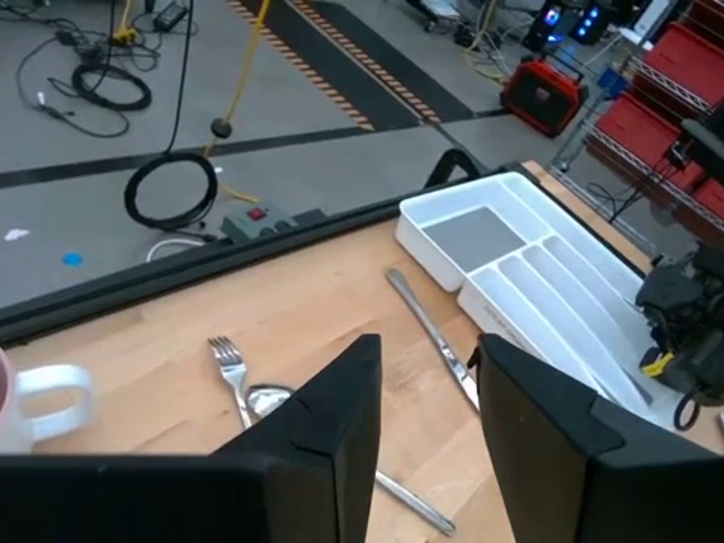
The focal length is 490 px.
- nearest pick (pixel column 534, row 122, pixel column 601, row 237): pixel column 601, row 237
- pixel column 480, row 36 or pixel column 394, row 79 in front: pixel column 394, row 79
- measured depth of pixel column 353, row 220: 23 inches
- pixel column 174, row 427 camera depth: 14 inches
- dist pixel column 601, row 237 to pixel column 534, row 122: 115 inches
